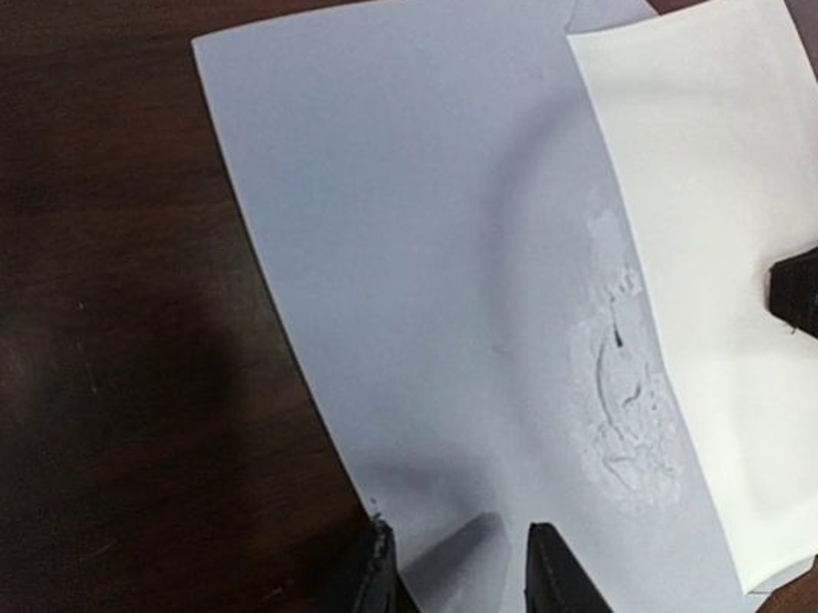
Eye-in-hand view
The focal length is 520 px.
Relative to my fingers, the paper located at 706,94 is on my right.
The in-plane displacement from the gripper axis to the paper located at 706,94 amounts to 6.9cm right and 8.1cm up.
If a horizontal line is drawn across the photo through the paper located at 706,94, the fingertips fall below it.
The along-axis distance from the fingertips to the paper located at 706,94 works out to 7.5cm.
